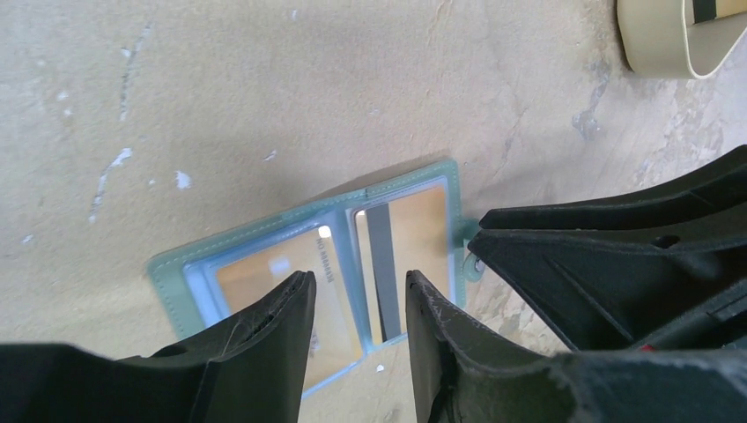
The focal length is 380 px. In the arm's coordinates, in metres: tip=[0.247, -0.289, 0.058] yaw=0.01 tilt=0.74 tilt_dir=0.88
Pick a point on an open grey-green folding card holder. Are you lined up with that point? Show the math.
Open grey-green folding card holder: pixel (339, 233)
Spot straight below the gripper: (312, 241)
Offset right in the image ≈ 0.015 m
Offset up in the image ≈ 0.002 m
Image right, in the arm's axes = (cos(yaw), sin(yaw)) = (cos(0.01), sin(0.01)) = (1.000, 0.010)
Image up, in the arm's axes = (-sin(yaw), cos(yaw)) = (-0.010, 1.000)
Move = offset right · image right + offset up · image up = 0.015 · (1.000, 0.010) + 0.002 · (-0.010, 1.000) = (0.015, 0.002) m
New position = tip + move = (0.247, -0.289) + (0.015, 0.002) = (0.262, -0.287) m
Length of the move = √(0.015² + 0.002²) = 0.015 m
Lined up (within 0.02 m)? 0.015 < 0.02, so yes
